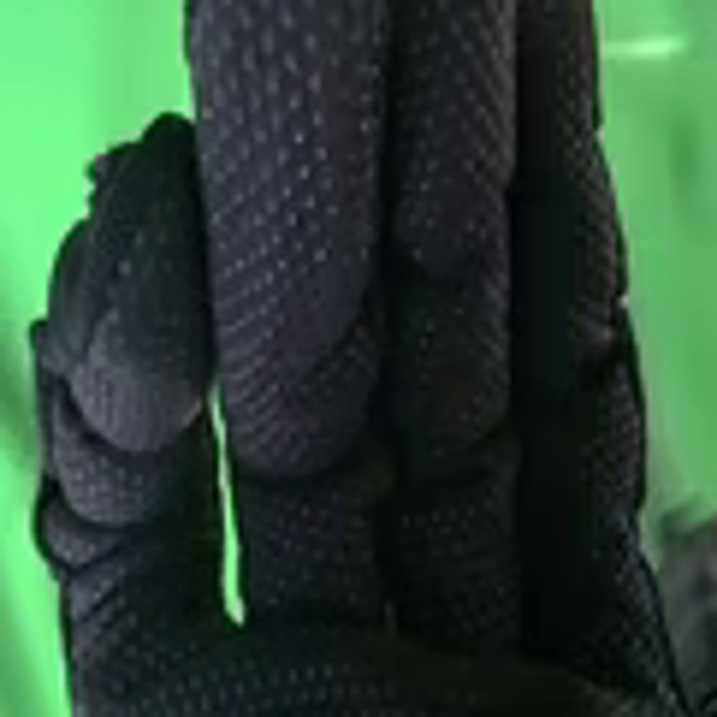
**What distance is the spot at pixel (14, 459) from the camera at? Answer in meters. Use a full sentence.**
The spot at pixel (14, 459) lies at roughly 1.22 meters from the camera.

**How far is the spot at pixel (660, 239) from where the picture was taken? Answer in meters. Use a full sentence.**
The spot at pixel (660, 239) lies at roughly 1.21 meters from the camera.

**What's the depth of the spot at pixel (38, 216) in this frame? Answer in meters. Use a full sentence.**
The spot at pixel (38, 216) is at a depth of 1.14 meters.

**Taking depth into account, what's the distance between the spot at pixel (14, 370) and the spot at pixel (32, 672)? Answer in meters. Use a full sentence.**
A string stretched from the spot at pixel (14, 370) to the spot at pixel (32, 672) would measure 0.32 meters.

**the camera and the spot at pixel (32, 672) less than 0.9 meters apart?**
No

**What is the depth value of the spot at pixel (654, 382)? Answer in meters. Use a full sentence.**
The spot at pixel (654, 382) appears at a camera distance of 1.23 meters.

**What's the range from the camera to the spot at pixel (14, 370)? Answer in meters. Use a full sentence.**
The spot at pixel (14, 370) has a depth from the camera of 1.20 meters.

